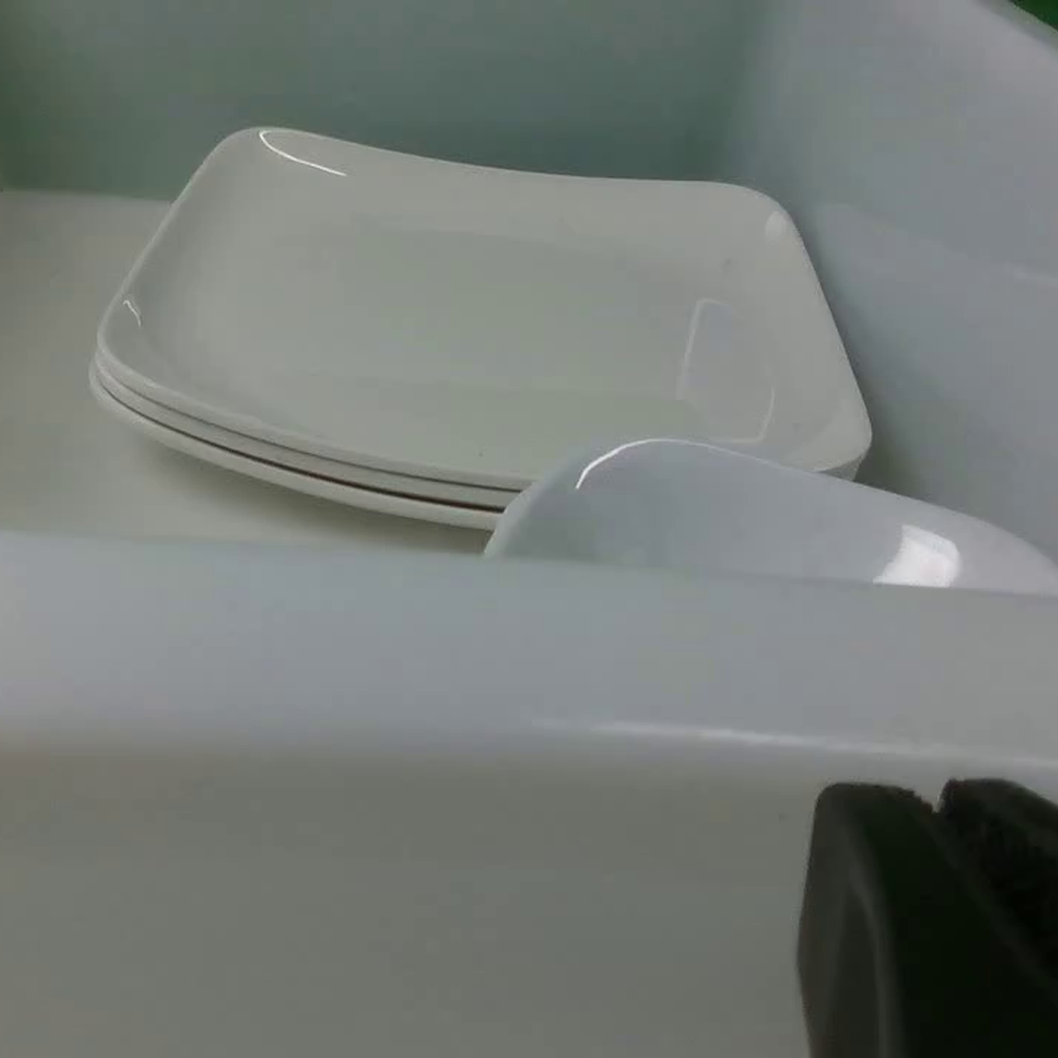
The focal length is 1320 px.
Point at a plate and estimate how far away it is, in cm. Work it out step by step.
Location: (425, 318)
Opposite edges: (129, 276), (848, 366)
Size in pixels = √((848 - 129)² + (366 - 276)²) = 725 px
True size ≈ 22.9 cm
Distance = focal length × true size / size in pixels = 1320 × 22.9 / 725 = 41.7 cm
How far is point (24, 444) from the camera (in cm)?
42.0
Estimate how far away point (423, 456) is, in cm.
38.8
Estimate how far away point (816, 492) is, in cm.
31.8
